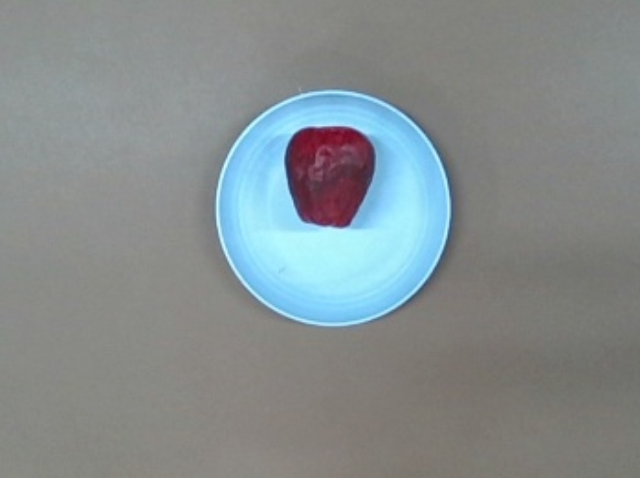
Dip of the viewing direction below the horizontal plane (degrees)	84 deg
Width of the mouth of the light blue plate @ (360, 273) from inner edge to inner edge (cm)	18.4 cm
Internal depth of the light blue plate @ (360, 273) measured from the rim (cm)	1.5 cm
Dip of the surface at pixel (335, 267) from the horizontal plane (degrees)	2 deg
